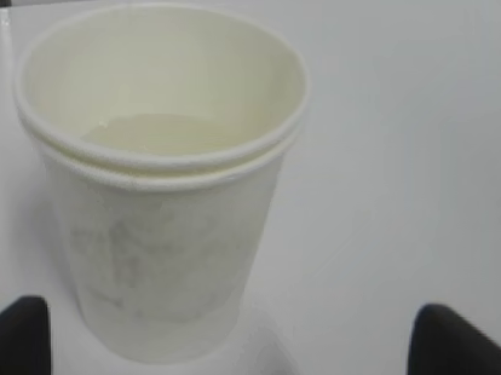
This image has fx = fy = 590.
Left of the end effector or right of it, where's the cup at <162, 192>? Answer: left
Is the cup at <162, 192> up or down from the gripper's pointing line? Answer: up
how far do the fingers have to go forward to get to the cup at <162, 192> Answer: 7 millimetres
